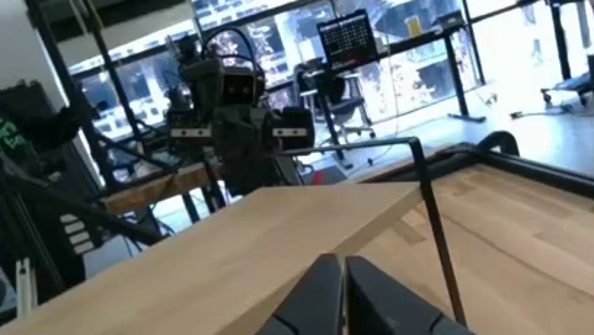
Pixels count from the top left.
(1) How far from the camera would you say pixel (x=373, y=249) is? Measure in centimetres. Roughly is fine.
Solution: 61
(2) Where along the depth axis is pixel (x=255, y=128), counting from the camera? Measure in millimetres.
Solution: 559
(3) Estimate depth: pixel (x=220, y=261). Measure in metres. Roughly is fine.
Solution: 0.31
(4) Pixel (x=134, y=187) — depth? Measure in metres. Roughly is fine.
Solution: 1.98
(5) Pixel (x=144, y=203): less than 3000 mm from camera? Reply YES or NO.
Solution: YES
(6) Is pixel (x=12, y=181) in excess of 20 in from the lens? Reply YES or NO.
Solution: YES
